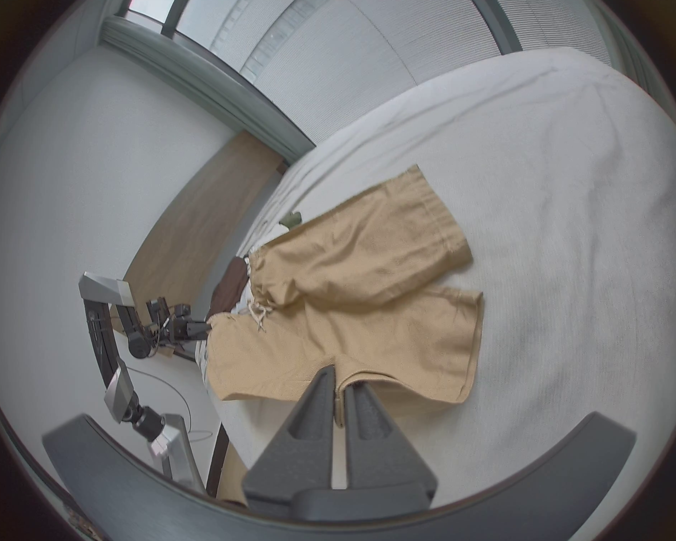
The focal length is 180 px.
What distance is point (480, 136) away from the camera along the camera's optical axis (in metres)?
0.233

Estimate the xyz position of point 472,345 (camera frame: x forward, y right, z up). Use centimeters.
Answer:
(13.5, 12.0, -6.7)

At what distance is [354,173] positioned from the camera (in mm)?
469

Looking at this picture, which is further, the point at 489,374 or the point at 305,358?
the point at 305,358

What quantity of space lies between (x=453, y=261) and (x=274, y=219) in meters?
0.747

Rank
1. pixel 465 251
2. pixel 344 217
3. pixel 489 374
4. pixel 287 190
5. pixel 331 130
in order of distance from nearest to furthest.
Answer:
pixel 489 374, pixel 465 251, pixel 344 217, pixel 287 190, pixel 331 130

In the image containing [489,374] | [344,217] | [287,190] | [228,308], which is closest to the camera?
[489,374]

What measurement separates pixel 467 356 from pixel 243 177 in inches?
54.08

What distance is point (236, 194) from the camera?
1.030 meters

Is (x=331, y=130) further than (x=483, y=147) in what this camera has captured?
Yes

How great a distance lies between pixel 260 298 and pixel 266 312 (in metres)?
0.038

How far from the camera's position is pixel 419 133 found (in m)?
0.360

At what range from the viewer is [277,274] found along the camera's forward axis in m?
0.403

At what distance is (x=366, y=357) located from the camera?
0.202 metres

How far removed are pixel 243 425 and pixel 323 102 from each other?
151.8 cm

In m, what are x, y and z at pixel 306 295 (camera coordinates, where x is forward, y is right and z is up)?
(0.312, -0.054, -0.043)

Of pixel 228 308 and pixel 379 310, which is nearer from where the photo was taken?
pixel 379 310

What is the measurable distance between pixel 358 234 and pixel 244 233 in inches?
39.54

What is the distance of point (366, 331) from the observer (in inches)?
8.92

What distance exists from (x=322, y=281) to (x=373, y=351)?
124 millimetres

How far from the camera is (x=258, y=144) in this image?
44.93 inches

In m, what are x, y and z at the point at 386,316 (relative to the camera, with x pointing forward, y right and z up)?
(0.218, 0.059, -0.056)

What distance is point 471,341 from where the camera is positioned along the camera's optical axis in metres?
0.138
